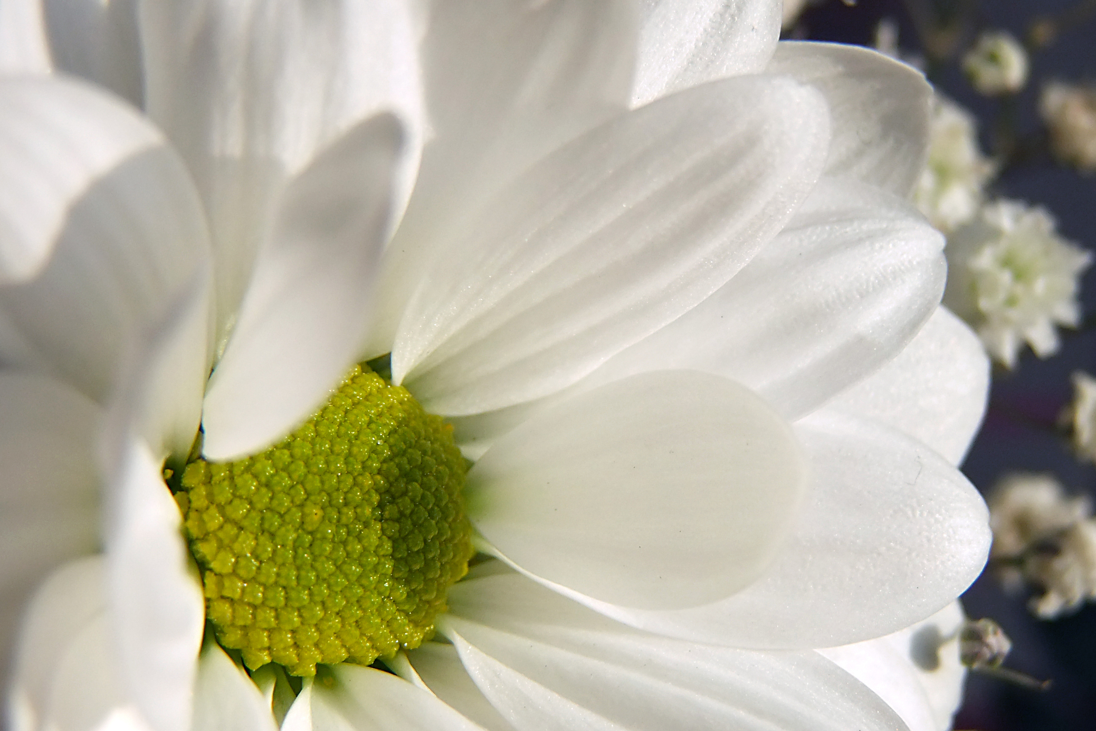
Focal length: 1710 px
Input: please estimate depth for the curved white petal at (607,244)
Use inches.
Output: 2.6
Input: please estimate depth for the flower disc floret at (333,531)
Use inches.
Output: 2.8
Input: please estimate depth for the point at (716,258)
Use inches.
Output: 2.7
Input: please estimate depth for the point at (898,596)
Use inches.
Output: 2.8
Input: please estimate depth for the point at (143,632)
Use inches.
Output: 2.1
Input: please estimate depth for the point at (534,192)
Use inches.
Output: 2.6
